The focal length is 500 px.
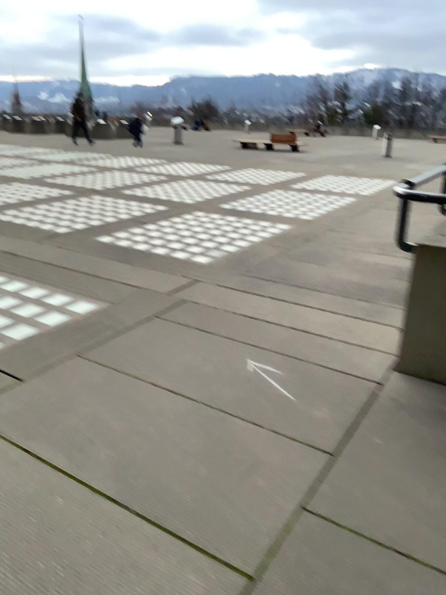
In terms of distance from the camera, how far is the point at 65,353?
9.92ft

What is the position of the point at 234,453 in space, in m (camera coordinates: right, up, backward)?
(0.06, -0.72, -2.20)

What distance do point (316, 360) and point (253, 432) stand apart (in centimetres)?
87

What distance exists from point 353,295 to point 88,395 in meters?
2.34

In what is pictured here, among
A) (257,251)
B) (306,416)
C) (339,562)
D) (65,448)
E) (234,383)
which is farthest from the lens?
(257,251)

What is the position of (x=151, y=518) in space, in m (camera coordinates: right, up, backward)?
(-0.26, -0.84, -1.84)

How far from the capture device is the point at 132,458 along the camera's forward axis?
2.16m

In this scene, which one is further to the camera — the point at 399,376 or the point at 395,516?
the point at 399,376

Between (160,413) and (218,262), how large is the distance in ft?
7.69

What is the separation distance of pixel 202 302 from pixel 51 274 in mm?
1351

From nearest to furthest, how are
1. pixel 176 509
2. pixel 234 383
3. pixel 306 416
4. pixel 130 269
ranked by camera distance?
pixel 176 509
pixel 306 416
pixel 234 383
pixel 130 269

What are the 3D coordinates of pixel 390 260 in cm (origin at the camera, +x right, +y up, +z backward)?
(163, 30, -482)

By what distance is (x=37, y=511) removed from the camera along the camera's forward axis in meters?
1.82

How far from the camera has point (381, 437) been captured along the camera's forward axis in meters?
2.34

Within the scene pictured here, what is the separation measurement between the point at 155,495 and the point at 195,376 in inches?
36.7

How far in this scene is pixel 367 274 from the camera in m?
4.47

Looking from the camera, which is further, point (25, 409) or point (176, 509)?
point (25, 409)

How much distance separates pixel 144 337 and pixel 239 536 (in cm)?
175

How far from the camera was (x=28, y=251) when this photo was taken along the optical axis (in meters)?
4.58

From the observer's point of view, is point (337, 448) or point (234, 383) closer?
point (337, 448)

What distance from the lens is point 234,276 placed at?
4.34m

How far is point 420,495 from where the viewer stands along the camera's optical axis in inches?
78.4

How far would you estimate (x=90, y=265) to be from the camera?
4391 millimetres
